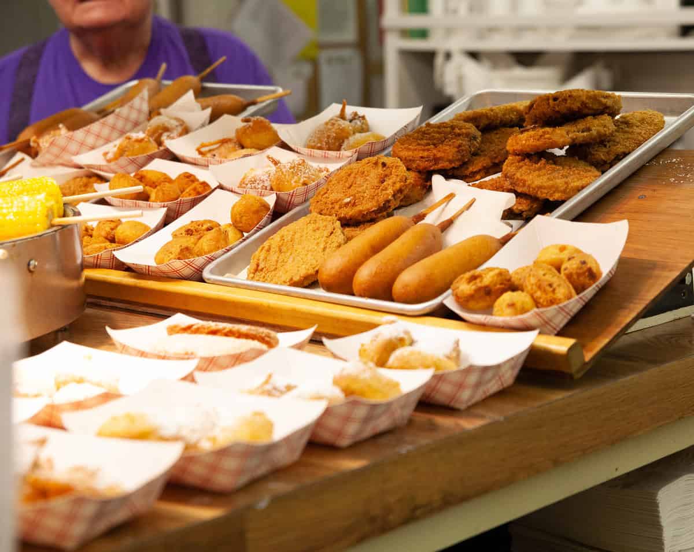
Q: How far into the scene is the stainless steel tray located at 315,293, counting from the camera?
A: 1.48m.
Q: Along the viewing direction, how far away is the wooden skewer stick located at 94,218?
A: 1.41m.
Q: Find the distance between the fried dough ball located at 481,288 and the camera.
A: 1.37m.
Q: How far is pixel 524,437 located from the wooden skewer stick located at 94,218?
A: 0.47m.
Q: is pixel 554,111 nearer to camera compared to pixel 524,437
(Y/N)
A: N.
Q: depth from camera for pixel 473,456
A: 1.23m.
